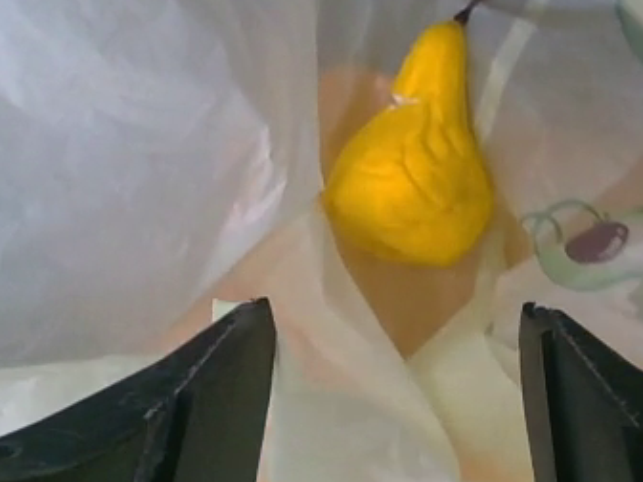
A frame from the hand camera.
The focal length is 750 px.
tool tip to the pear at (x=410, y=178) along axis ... 0.104 metres
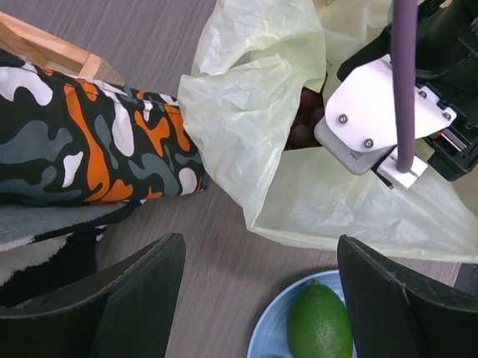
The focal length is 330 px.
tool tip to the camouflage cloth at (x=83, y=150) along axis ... 0.066 metres
